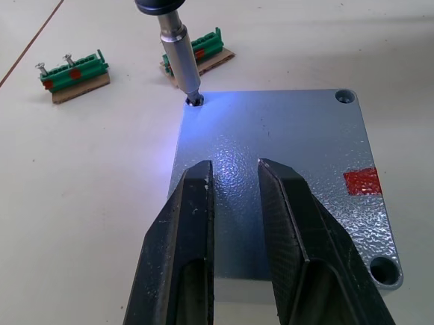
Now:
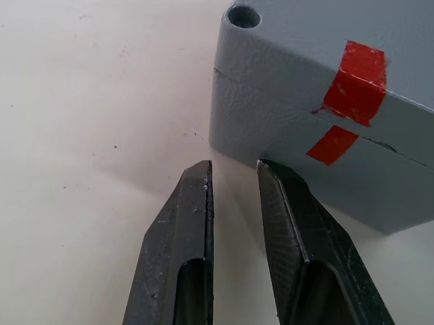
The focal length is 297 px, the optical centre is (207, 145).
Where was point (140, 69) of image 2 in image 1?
[119, 227]
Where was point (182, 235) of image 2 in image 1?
on the gripper
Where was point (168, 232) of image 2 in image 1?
on the gripper
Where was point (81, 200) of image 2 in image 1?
out of view
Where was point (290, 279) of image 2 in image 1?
on the gripper
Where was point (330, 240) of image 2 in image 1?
on the gripper
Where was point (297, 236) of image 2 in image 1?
on the gripper
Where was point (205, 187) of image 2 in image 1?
on the gripper
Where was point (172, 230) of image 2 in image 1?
on the gripper
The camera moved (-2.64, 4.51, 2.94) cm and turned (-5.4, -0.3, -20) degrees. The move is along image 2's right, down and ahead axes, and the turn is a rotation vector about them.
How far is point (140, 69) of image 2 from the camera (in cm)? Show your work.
Match in image 1: (119, 227)
Lens distortion: small
Corrected for the turn = (119, 227) rotated by (5.4, 0.3, 20) degrees = (105, 164)
Parallax in y = 164 − 69 = 95 px
Pixels from centre = 164 − 145 = 19 px
Depth = (focal length × move down − pixels from centre × move ahead) / parallax = (297 × 4.51 − 19 × 2.94) / 95 = (1339.47 − 55.86) / 95 = 1283.61 / 95 = 13.5 cm
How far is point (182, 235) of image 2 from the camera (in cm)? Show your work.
Match in image 1: it moves with the camera, so can't triangulate
Depth ≈ 6.3 cm
